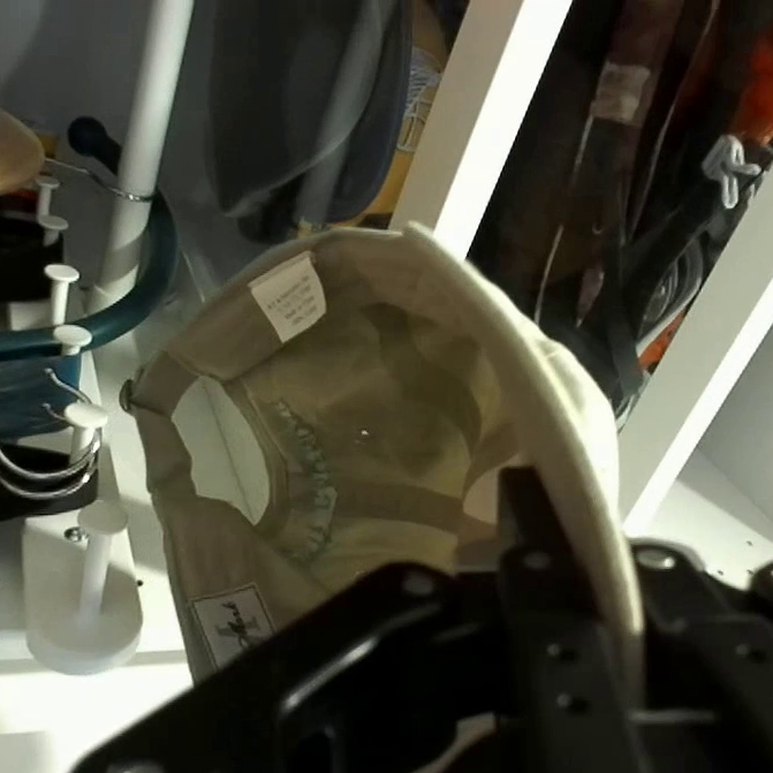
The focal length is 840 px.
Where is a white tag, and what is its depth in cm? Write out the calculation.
Pixel: (289, 286)
Opposite edges: (277, 267), (310, 325)
Span in pixels = sqrt((310 - 277)^2 + (325 - 267)^2) = 67 px
True span: about 1.5 cm
Distance from the camera = focal length * true span / span in pixels = 840 * 1.5 / 67 = 18.8 cm
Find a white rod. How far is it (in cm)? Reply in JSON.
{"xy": [166, 32], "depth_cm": 52.0}
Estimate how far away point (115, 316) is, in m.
0.503
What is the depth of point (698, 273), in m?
0.480
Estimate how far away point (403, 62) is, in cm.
55.7
